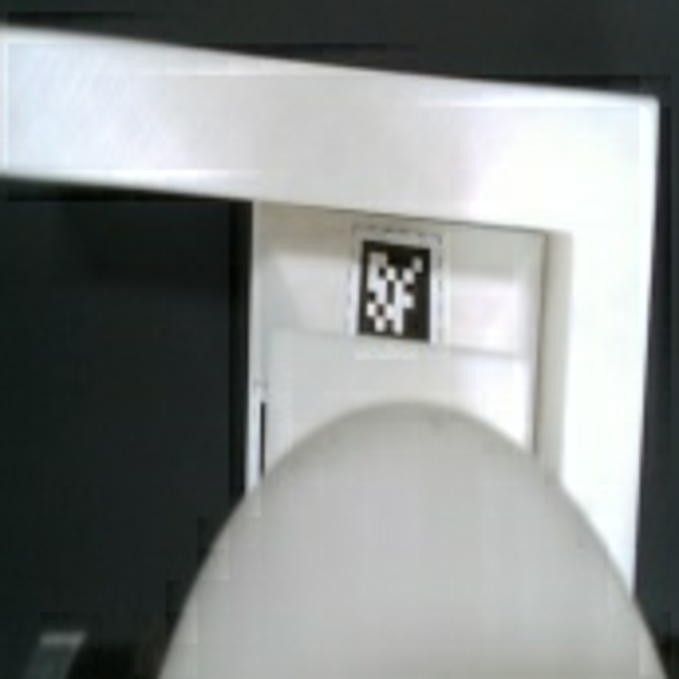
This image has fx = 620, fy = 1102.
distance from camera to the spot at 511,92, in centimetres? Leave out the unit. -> 15.7
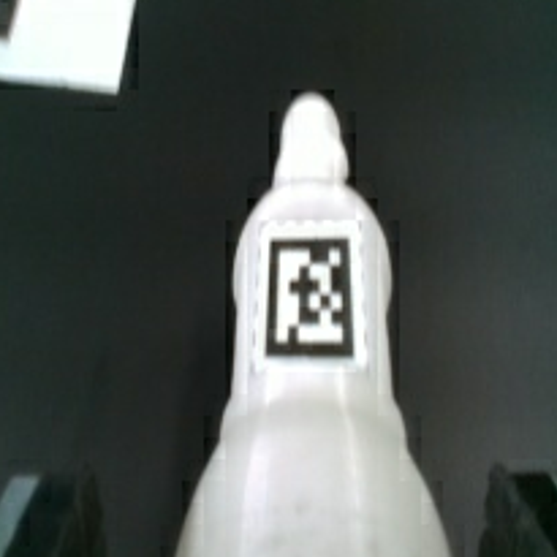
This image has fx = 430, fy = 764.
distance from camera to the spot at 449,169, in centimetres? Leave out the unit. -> 16.5
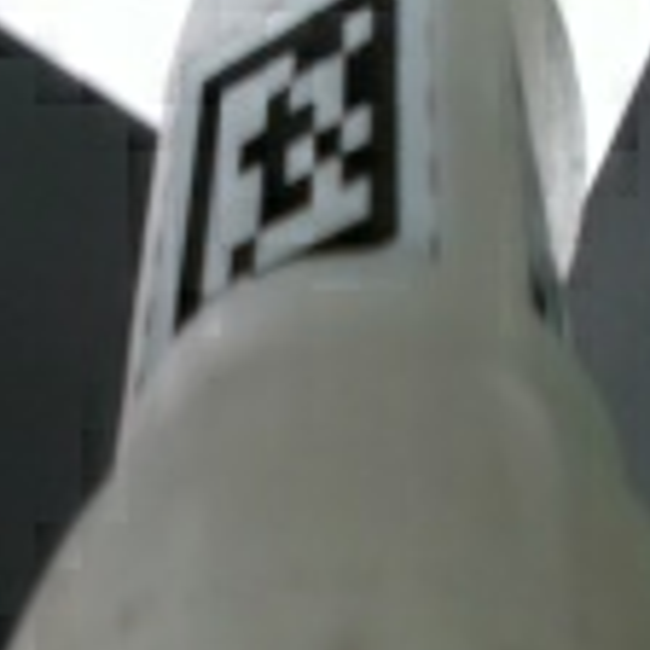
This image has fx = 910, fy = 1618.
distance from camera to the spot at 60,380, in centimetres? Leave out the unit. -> 25.2
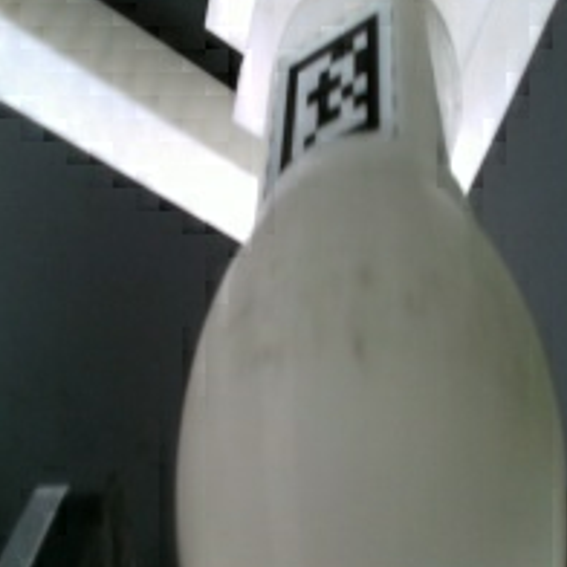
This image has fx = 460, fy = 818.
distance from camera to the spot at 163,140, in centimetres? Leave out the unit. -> 17.4
